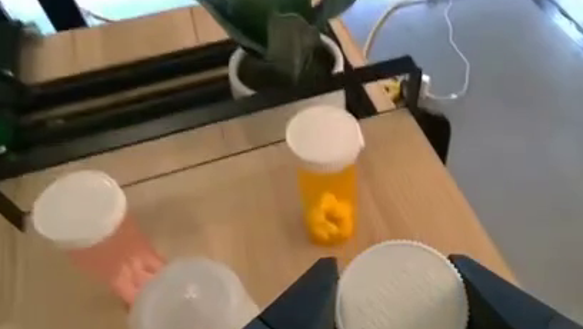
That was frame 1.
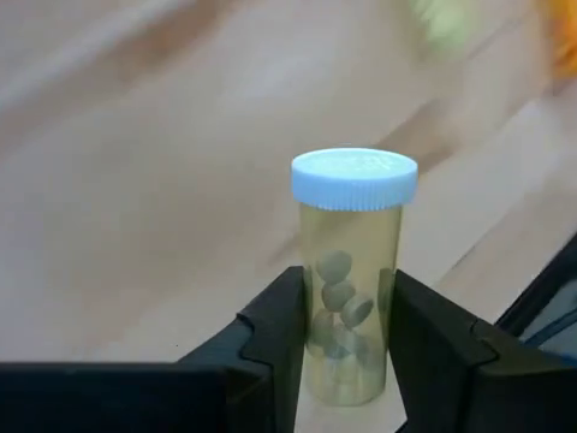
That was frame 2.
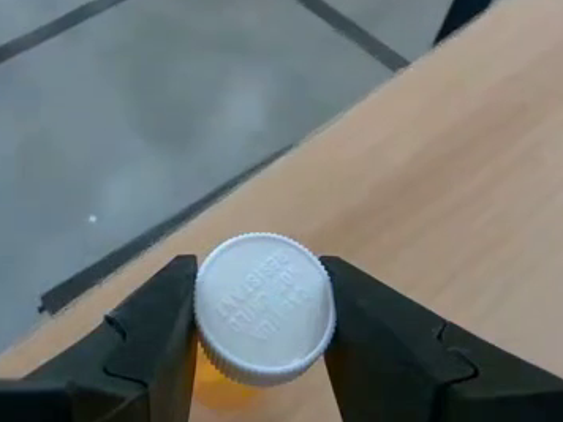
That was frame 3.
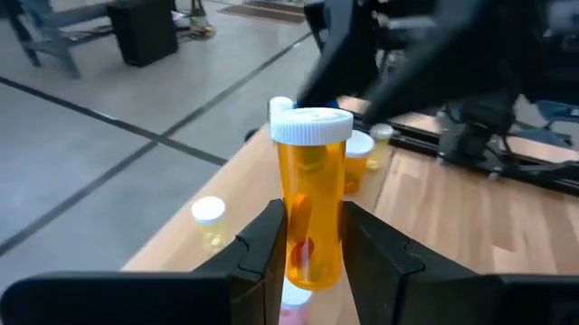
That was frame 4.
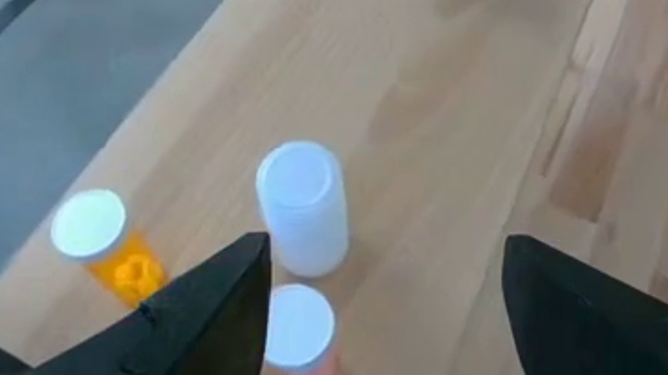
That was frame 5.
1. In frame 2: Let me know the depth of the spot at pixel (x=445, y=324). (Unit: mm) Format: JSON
{"value_mm": 70}
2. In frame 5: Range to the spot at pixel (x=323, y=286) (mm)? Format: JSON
{"value_mm": 259}
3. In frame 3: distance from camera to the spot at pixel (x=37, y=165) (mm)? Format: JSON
{"value_mm": 1312}
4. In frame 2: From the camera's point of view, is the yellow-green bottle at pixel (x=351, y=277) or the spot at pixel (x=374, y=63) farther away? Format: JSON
{"value": "spot at pixel (x=374, y=63)"}
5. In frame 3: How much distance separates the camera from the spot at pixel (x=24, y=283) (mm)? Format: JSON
{"value_mm": 1151}
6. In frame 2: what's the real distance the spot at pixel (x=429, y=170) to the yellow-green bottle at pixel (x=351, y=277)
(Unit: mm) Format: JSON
{"value_mm": 137}
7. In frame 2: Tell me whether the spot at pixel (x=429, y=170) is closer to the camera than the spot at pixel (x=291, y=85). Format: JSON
{"value": false}
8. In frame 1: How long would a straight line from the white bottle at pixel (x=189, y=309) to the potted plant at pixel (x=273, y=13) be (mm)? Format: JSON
{"value_mm": 223}
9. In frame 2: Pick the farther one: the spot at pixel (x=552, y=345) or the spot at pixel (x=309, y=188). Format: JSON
{"value": "spot at pixel (x=552, y=345)"}
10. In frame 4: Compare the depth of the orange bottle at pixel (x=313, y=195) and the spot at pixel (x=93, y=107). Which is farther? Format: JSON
{"value": "spot at pixel (x=93, y=107)"}
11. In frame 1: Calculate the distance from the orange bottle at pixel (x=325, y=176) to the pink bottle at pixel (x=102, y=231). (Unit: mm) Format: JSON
{"value_mm": 74}
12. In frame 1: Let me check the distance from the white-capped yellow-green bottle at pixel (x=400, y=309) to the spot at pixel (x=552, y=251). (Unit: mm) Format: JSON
{"value_mm": 1342}
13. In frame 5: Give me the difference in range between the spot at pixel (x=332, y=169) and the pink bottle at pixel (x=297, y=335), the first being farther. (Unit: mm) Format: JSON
{"value_mm": 29}
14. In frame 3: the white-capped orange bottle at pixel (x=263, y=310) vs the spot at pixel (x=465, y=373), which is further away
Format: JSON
{"value": "white-capped orange bottle at pixel (x=263, y=310)"}
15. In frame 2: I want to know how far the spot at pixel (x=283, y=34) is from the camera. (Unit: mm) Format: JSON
{"value_mm": 167}
